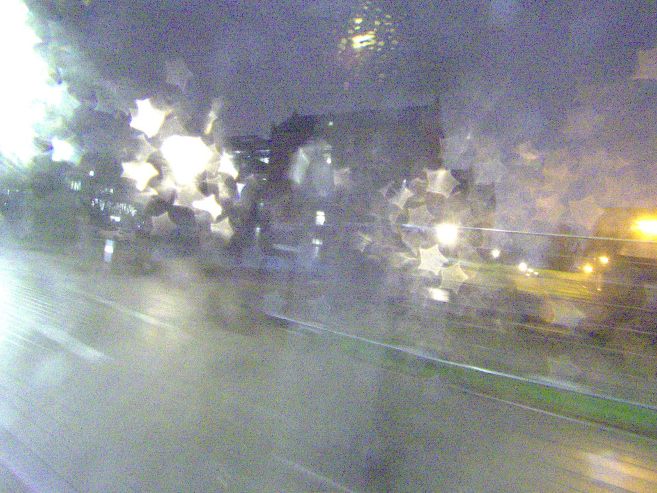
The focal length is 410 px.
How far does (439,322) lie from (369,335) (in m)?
3.35

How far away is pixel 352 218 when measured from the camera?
218cm

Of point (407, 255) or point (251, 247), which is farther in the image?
point (251, 247)

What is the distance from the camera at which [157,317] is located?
7799 millimetres

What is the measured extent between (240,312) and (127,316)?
2.93 m

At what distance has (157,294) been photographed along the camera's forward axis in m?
10.6

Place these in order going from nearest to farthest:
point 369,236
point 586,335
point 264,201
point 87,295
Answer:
point 369,236
point 87,295
point 586,335
point 264,201

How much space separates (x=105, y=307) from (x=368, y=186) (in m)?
7.71

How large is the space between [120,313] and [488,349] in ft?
22.9

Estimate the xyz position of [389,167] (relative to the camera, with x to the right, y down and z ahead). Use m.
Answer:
(0.32, -0.40, 2.15)

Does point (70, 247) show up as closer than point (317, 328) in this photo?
No

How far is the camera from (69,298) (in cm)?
842

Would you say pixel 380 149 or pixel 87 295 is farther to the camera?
pixel 87 295

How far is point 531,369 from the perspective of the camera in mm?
6326

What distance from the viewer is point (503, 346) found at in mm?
8113

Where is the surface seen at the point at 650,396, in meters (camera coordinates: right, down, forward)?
(4.25, 1.91, 5.34)

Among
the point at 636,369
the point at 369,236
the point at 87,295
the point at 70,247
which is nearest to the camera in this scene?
the point at 369,236

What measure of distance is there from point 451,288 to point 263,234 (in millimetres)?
45198

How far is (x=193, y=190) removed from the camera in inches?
2626

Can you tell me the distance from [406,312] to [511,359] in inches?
214

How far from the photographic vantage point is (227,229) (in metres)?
60.5

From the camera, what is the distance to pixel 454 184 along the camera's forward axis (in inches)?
526

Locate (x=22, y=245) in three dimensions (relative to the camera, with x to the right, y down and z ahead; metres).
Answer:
(-14.80, -0.02, 19.50)
